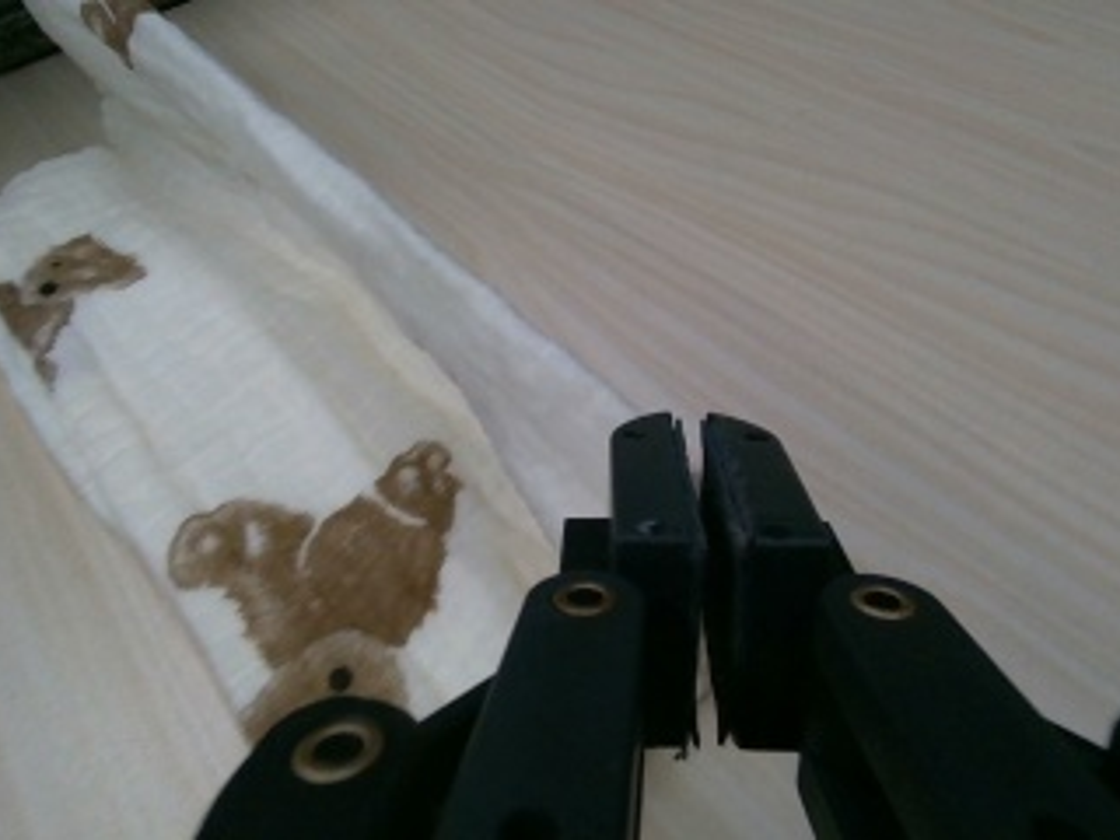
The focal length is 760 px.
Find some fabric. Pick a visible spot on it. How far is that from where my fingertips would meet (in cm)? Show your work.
Where the fingertips would meet: at (671, 464), depth ≈ 11.2 cm
Fabric: at (295, 400), depth ≈ 20.5 cm
Forward = object depth - fingertip depth = 20.5 - 11.2 = 9.3 cm
Right of the fingertips ≈ -9.4 cm
Down from the fingertips ≈ -1.2 cm
Distance = √(forward² + right² + down²) = √(9.3² + (-9.4)² + (-1.2)²) = 13.3 cm
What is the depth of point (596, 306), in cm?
21.7
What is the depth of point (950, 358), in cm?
19.5
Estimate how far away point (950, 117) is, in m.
0.258
